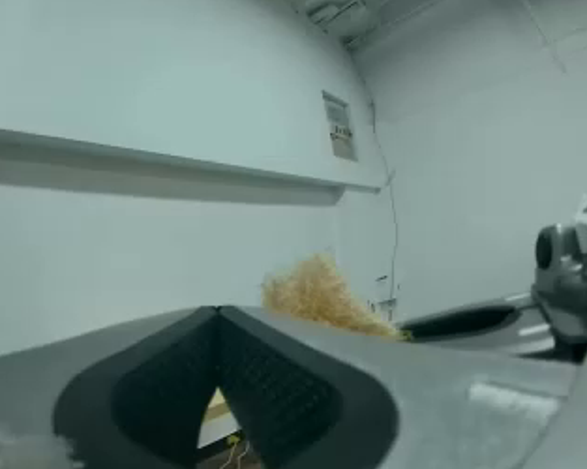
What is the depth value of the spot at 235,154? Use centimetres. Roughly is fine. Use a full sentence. The distance between the lens and the spot at 235,154 is 124 centimetres.
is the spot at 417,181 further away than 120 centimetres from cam yes
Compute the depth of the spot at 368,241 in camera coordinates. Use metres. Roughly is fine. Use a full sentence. The depth of the spot at 368,241 is 2.41 metres.
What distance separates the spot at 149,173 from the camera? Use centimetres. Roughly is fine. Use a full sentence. Along the camera's viewing axis, the spot at 149,173 is 105 centimetres out.
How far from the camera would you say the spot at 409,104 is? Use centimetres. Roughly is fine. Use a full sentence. Looking through the camera, the spot at 409,104 is about 234 centimetres away.
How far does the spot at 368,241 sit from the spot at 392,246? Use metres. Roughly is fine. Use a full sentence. The distance of the spot at 392,246 from the spot at 368,241 is about 0.37 metres.
